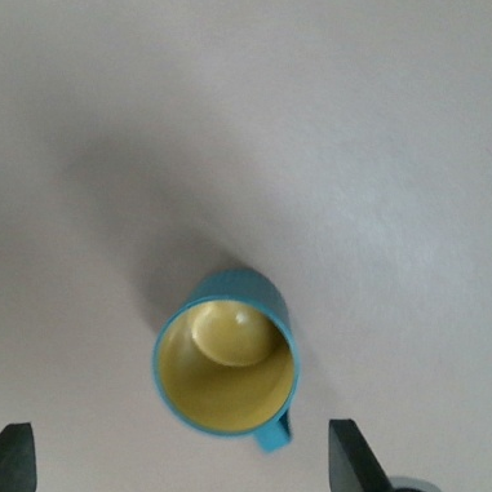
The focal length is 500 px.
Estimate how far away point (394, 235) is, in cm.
33.3
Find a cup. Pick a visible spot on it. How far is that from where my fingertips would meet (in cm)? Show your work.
Where the fingertips would meet: pixel (182, 429), depth ≈ 16.4 cm
Cup: pixel (225, 369), depth ≈ 33.8 cm
Ahead = object depth - fingertip depth = 33.8 - 16.4 = 17.4 cm
Right of the fingertips ≈ 1.8 cm
Down from the fingertips ≈ 2.3 cm
Distance = sqrt(ahead^2 + right^2 + down^2) = sqrt(17.4^2 + 1.8^2 + 2.3^2) = 17.6 cm
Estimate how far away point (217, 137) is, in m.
0.339
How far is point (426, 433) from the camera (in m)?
0.349
